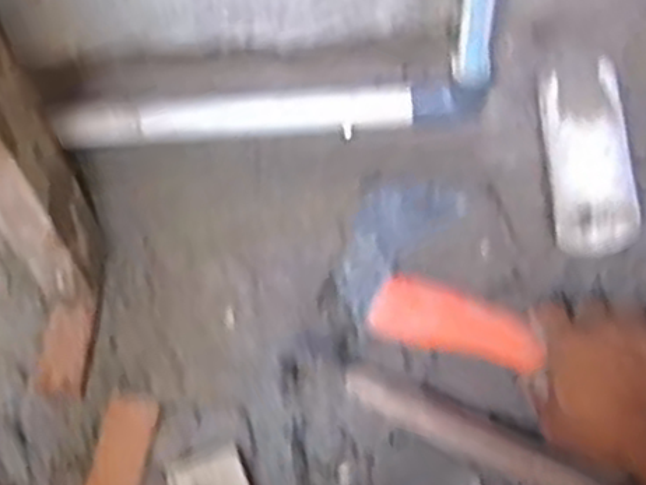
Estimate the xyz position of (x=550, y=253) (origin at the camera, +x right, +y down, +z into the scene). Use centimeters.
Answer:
(17.2, 0.8, 74.1)

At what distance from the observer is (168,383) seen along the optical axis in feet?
2.556

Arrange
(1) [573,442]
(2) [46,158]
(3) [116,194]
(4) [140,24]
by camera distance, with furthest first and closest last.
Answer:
1. (3) [116,194]
2. (2) [46,158]
3. (4) [140,24]
4. (1) [573,442]

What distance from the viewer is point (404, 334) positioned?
29.18 inches

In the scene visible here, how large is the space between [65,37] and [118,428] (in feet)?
0.940

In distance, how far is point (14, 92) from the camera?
67.3 centimetres

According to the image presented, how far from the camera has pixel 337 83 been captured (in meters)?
0.750

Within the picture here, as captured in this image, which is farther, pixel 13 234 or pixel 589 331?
pixel 13 234

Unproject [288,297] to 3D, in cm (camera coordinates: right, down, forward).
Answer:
(-2.8, 4.5, 80.9)

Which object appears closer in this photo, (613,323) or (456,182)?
(613,323)

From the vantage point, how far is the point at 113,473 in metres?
0.730

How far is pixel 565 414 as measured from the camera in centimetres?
59.2

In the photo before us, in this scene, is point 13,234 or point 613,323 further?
point 13,234

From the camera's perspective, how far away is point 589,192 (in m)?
0.682

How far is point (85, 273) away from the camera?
2.630 feet

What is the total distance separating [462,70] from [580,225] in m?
0.142

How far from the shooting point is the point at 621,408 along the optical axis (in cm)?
57.2

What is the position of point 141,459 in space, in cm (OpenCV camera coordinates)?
(-13.4, 16.0, 73.5)

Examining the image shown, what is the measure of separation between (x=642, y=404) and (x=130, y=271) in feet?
1.456

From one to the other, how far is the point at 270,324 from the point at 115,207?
163mm

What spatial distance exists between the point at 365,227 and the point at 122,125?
20.0 centimetres

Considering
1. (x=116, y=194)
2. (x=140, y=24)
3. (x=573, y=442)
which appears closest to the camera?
(x=573, y=442)

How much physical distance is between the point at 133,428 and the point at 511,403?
0.924 feet
